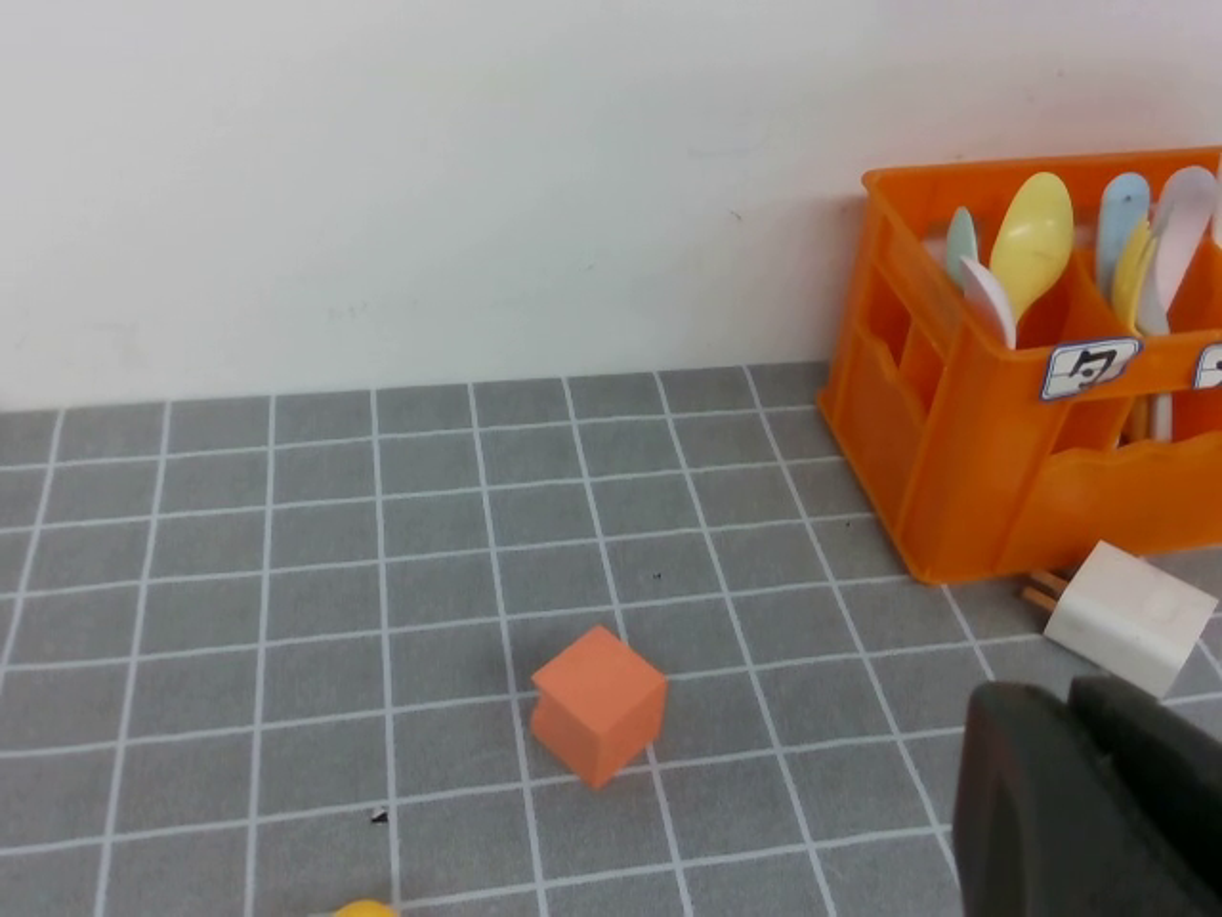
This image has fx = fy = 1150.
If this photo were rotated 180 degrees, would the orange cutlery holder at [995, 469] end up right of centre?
no
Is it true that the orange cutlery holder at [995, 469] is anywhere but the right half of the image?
no
